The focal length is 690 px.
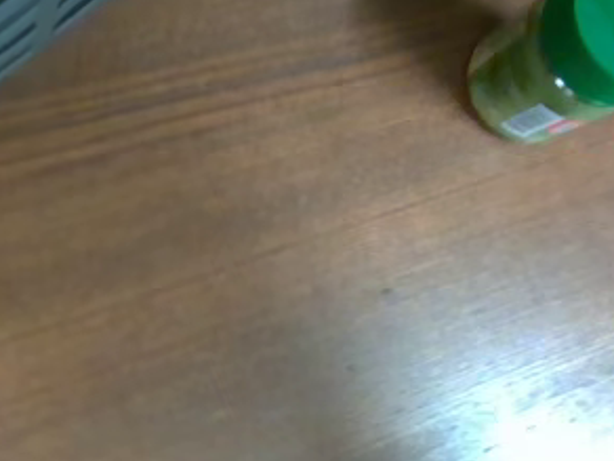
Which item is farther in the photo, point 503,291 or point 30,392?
point 503,291

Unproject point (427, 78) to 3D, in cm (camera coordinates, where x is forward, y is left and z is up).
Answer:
(38.7, -6.4, 8.1)

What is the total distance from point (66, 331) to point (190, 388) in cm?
6.3

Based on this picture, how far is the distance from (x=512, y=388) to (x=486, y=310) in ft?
0.139

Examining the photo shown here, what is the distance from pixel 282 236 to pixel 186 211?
0.050 meters

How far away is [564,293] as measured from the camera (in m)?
0.392

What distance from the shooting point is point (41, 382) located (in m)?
0.289

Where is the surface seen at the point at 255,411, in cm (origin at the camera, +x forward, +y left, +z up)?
(32.1, 2.5, -8.6)

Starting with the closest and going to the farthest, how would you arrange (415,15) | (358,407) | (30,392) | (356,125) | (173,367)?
(30,392), (173,367), (358,407), (356,125), (415,15)

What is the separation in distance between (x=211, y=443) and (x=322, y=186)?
13.8 cm

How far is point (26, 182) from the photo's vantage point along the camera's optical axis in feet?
0.992

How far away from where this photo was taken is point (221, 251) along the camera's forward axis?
12.96 inches

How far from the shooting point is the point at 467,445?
1.168ft

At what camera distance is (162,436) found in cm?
30.4

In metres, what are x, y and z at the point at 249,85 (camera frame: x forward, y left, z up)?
(0.350, 0.030, 0.073)

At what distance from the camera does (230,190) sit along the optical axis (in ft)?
1.104

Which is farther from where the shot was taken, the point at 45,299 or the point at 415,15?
the point at 415,15

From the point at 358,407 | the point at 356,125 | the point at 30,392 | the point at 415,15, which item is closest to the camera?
the point at 30,392

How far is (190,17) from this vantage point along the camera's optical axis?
346mm

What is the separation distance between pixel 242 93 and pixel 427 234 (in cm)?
12.1

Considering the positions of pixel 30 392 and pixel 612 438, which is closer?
pixel 30 392

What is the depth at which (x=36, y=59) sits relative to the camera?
31.5cm

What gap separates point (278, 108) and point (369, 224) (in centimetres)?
7.5
